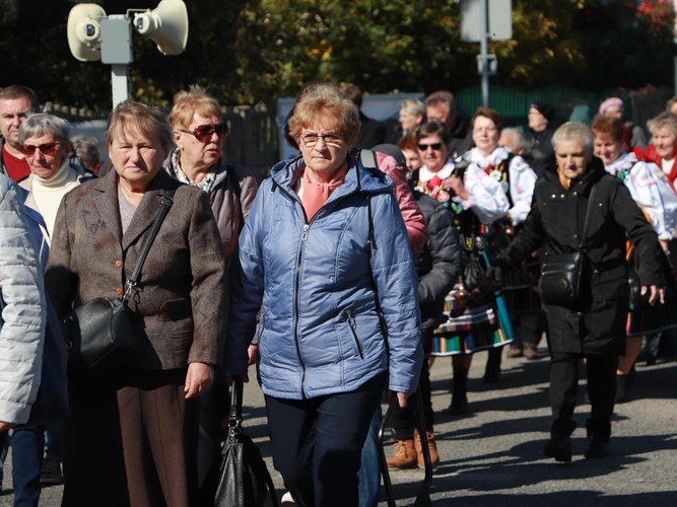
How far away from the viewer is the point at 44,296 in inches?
330

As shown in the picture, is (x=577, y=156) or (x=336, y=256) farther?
(x=577, y=156)

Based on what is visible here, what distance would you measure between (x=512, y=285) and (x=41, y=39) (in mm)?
22867

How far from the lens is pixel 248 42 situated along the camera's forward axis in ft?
164

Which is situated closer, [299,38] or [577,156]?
[577,156]

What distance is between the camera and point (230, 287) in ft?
34.0

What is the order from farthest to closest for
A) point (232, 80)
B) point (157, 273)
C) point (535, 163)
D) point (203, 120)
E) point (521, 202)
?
point (232, 80), point (535, 163), point (521, 202), point (203, 120), point (157, 273)

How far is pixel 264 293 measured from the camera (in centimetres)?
1020

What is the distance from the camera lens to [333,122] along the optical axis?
33.0 feet

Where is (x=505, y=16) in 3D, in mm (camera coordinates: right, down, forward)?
(1996, -2825, 32453)

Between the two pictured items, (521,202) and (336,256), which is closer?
(336,256)

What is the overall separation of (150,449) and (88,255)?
0.74 meters

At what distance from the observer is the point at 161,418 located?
9791mm

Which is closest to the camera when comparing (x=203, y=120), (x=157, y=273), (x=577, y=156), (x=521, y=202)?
(x=157, y=273)

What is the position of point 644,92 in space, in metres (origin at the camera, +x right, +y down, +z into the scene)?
(6.77, -3.56, 60.34)

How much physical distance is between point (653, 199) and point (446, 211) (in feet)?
14.4

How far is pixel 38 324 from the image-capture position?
8.23m

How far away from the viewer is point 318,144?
396 inches

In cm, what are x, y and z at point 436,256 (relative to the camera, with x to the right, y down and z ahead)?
(51, 1, 1410)

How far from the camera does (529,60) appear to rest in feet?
219

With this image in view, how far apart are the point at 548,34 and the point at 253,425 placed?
51.7m

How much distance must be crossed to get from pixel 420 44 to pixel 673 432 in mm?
44970

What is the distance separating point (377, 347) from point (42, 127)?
3.45 m
